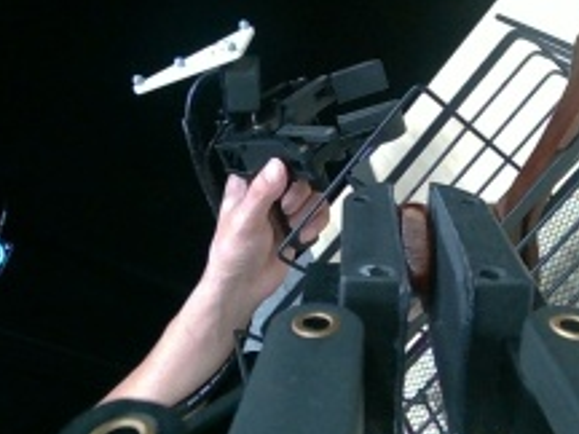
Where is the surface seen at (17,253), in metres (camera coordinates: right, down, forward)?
(-0.523, 0.068, 1.197)

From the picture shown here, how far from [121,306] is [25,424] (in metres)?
0.28

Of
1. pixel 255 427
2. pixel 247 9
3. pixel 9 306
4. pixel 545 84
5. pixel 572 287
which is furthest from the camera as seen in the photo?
pixel 9 306

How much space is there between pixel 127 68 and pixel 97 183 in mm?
249

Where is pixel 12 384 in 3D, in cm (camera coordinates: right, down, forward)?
(-51.0, 31.0, 115.8)

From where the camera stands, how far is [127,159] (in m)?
1.14

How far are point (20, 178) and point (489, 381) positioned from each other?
1167 mm

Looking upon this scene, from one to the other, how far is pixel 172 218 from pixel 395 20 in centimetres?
60.4

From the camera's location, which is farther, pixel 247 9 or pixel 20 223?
pixel 20 223

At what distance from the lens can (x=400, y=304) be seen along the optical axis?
0.252 feet

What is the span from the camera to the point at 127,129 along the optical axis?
3.611 ft

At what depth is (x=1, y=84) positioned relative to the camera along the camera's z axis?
39.44 inches

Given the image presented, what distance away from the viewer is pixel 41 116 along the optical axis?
105.2 centimetres

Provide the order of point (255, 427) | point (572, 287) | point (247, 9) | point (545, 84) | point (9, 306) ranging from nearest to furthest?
1. point (255, 427)
2. point (572, 287)
3. point (545, 84)
4. point (247, 9)
5. point (9, 306)

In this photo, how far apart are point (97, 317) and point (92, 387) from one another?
138 millimetres

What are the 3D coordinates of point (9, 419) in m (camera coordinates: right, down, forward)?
(-0.509, 0.371, 1.148)

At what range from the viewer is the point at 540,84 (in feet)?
1.30

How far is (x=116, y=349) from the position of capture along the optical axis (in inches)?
50.42

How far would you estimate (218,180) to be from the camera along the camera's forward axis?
434 millimetres

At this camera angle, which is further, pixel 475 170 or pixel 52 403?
pixel 52 403

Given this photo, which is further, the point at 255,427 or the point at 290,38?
the point at 290,38

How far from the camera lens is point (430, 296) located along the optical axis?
0.10 m

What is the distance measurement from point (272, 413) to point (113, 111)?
3.548ft
